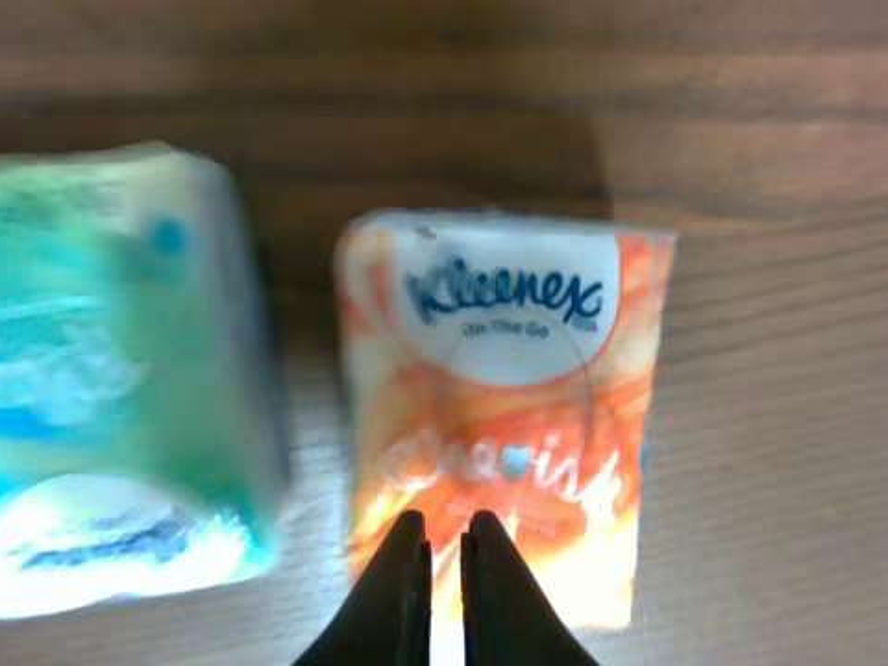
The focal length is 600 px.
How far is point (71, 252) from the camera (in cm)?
8.7
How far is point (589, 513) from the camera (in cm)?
10.3
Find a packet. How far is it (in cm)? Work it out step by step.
Location: (500, 304)
Endpoints: (352, 402), (643, 434)
Size in pixels = sqrt((643 - 352)**2 + (434 - 402)**2) = 293 px
Actual size ~ 4.9 cm
Depth = focal length * actual size / size in pixels = 600 * 4.9 / 293 = 10.0 cm
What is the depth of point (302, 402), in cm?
12.5
